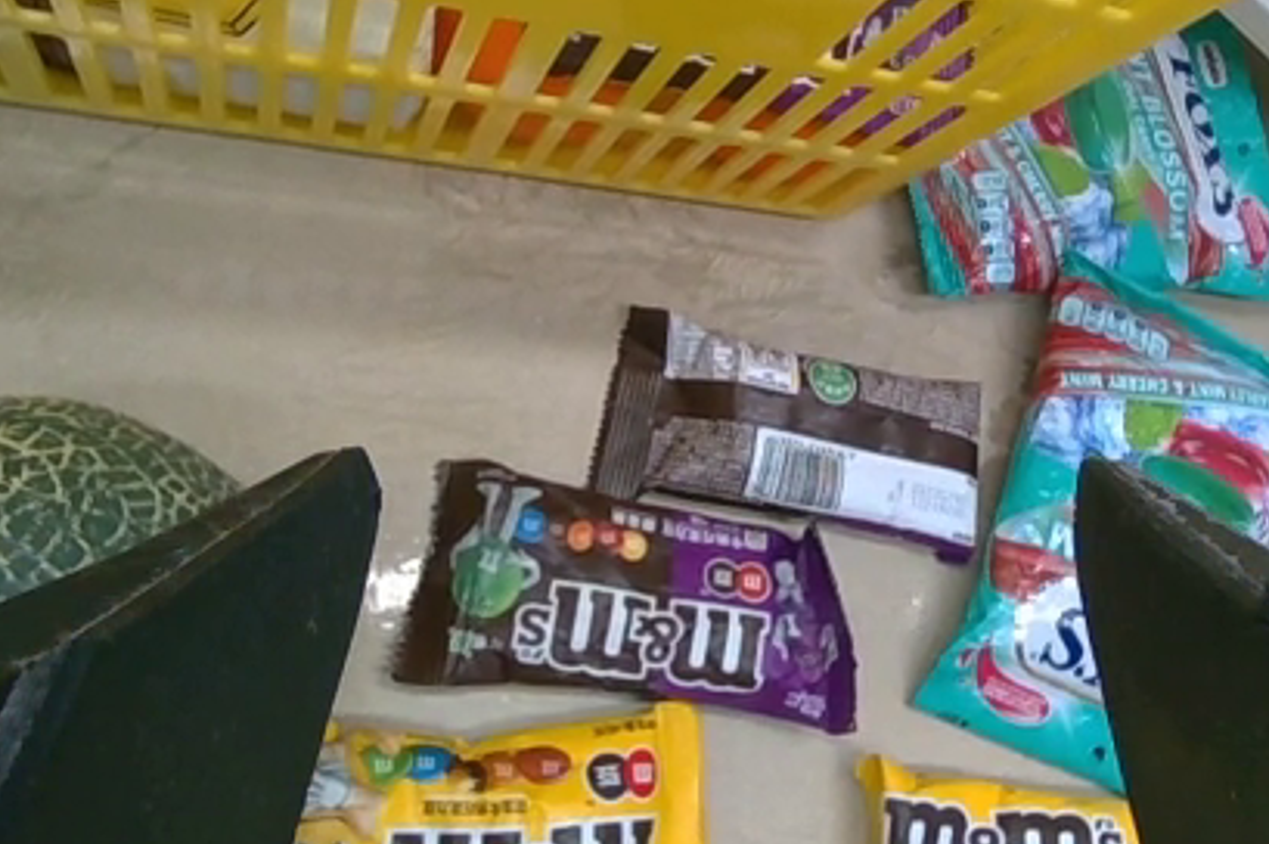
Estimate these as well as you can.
I need to know whether the purple packet at [628, 612] is too wide for fingers that open to 70mm. Is it?
[A] No
[B] Yes
A
For moving the brown packet at [783, 439] to the purple packet at [628, 612], state the direction in the image: up or down.
[A] down
[B] up
A
